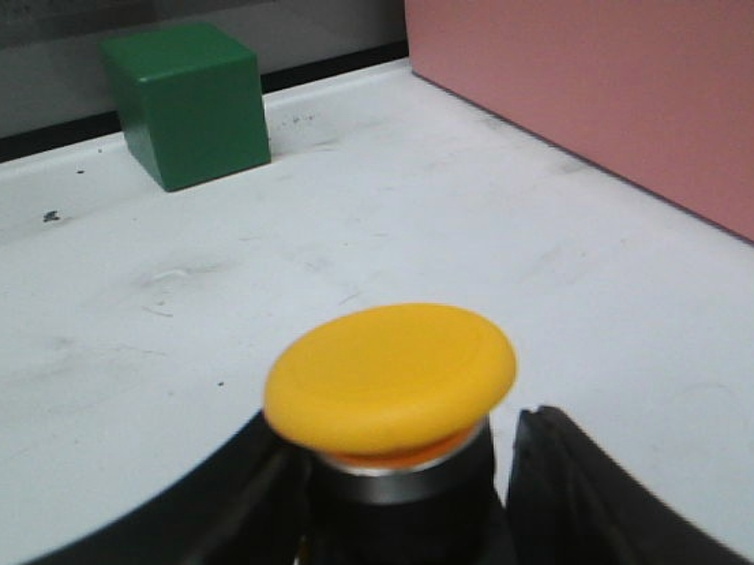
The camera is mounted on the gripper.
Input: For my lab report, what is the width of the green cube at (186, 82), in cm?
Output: 6.2
